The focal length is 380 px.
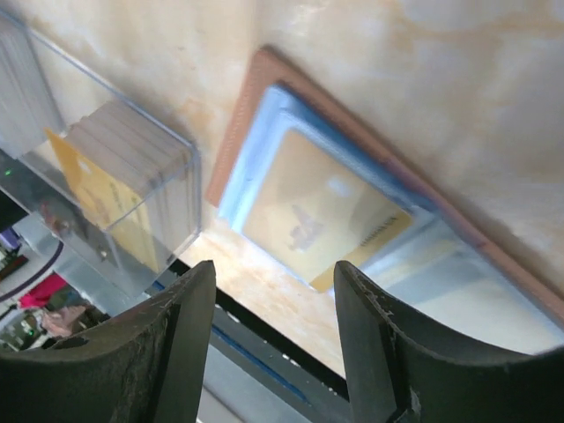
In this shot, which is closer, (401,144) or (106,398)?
(106,398)

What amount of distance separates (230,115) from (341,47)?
0.219 ft

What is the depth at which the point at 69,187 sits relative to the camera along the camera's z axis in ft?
0.769

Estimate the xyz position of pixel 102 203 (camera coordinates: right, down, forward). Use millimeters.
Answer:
(-101, -5, 215)

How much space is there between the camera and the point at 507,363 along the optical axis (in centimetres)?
4.0

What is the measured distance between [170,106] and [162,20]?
4.4cm

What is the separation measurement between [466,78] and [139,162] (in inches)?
5.81

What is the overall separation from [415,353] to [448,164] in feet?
0.241

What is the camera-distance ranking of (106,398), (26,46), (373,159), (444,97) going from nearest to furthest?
(106,398)
(444,97)
(373,159)
(26,46)

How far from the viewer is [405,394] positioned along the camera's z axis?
0.066 m

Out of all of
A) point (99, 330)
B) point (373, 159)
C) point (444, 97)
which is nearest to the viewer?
point (99, 330)

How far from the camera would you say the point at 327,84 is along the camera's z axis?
0.413 feet

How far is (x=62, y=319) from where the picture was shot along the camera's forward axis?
289.6 centimetres

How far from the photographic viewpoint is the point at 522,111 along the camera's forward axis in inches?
3.78

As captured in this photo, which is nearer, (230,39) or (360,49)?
(360,49)

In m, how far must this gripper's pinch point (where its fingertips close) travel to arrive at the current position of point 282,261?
0.050

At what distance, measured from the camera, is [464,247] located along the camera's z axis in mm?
122

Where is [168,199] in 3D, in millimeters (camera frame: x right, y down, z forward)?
(-60, -6, 203)

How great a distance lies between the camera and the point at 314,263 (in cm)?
18.3

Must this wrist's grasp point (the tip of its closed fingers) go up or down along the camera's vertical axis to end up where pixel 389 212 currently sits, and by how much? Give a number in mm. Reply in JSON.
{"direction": "up", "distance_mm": 21}

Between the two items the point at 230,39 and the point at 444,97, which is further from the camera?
the point at 230,39

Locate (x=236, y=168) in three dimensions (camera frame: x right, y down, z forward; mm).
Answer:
(-20, -19, 171)

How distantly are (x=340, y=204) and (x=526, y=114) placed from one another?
67 millimetres

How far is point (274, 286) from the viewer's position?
25.5cm

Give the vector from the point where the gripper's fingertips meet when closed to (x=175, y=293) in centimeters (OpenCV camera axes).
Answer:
(-2.7, 0.1, -4.4)

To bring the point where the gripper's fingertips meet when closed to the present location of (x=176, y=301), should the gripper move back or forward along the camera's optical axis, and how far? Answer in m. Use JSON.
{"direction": "back", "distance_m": 0.051}

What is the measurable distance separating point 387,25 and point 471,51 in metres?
0.023
